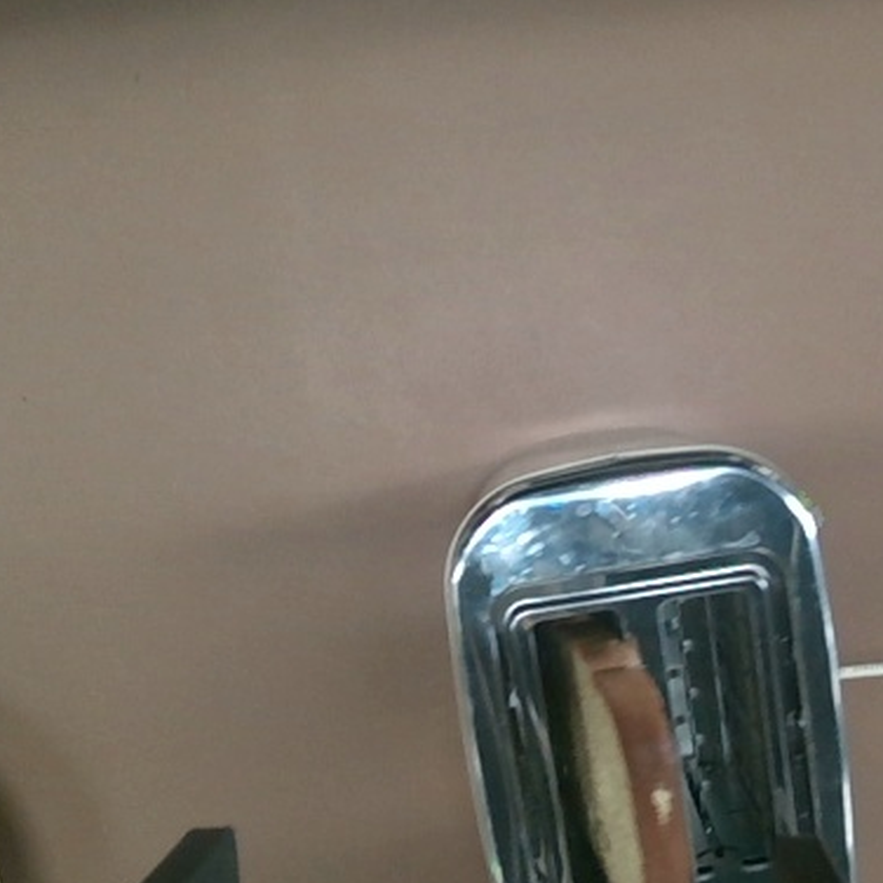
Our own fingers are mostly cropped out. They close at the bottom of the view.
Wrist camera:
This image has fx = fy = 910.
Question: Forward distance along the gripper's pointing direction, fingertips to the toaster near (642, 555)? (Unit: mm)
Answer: About 200 mm.

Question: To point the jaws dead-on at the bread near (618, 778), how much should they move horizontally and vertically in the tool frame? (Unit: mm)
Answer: 28 mm right, then 52 mm down.

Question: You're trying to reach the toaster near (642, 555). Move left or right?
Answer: Right.

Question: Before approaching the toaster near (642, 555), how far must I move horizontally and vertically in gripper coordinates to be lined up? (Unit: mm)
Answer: 39 mm right, then 24 mm up.

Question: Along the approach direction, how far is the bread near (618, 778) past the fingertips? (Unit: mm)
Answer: About 160 mm.

